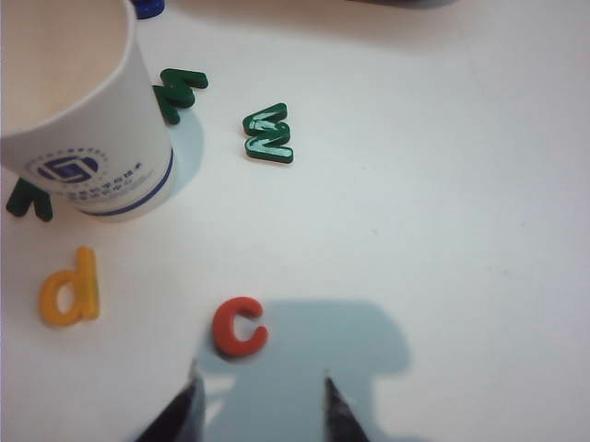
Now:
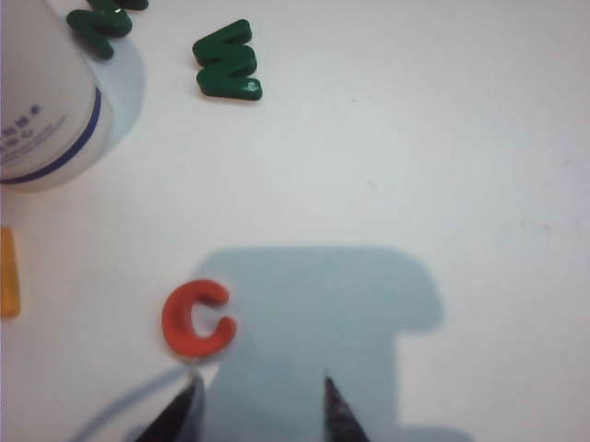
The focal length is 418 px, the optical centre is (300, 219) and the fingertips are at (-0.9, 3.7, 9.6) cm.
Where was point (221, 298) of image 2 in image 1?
[258, 312]
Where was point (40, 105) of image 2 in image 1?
[141, 162]
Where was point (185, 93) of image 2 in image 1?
[234, 155]
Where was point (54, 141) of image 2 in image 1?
[142, 187]
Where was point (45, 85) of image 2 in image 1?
[147, 148]
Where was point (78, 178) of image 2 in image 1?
[150, 213]
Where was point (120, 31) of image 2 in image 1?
[186, 104]
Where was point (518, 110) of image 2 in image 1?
[487, 178]
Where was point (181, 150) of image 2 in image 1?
[229, 198]
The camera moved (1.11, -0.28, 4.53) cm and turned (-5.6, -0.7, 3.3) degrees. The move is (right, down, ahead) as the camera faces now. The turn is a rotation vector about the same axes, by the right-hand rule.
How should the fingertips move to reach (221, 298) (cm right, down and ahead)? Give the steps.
In image 1: (258, 312)
Lens distortion: small
With the camera's turn undone = (258, 312) rotated by (5.6, 0.7, -3.3) degrees = (268, 272)
Parallax in x = 268 - 221 = 47 px
Pixels from centre = 268 - 300 = -32 px
Depth = (focal length * move right - pixels from centre * move ahead) / parallax = (418 * 1.11 - (-32) * 4.53) / 47 = (463.98 - (-144.96)) / 47 = 608.94 / 47 = 13.0 cm
Right of the camera = (x - centre x) * depth / focal length = (221 - 300) * 13.0 / 418 = -2.5 cm
Down from the camera = (y - centre y) * depth / focal length = (298 - 219) * 13.0 / 418 = 2.5 cm
From the fingertips = (right, down, depth) - fingertips = (-2.5, 2.5, 13.0) - (-0.9, 3.7, 9.6) = (-1.6, -1.2, 3.4) cm
Would closing now pinch that exact spot? no
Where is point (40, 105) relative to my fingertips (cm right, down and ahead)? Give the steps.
In image 1: (141, 162)
Lens distortion: small
With the camera's turn undone = (141, 162) rotated by (5.6, 0.7, -3.3) degrees = (140, 129)
Parallax in x = 140 - 40 = 100 px
Pixels from centre = 140 - 300 = -160 px
Depth = (focal length * move right - pixels from centre * move ahead) / parallax = (418 * 1.11 - (-160) * 4.53) / 100 = (463.98 - (-724.8)) / 100 = 1188.78 / 100 = 11.9 cm
Right of the camera = (x - centre x) * depth / focal length = (40 - 300) * 11.9 / 418 = -7.4 cm
Down from the camera = (y - centre y) * depth / focal length = (105 - 219) * 11.9 / 418 = -3.2 cm
From the fingertips = (right, down, depth) - fingertips = (-7.4, -3.2, 11.9) - (-0.9, 3.7, 9.6) = (-6.5, -6.9, 2.3) cm
Would closing now pinch that exact spot? no
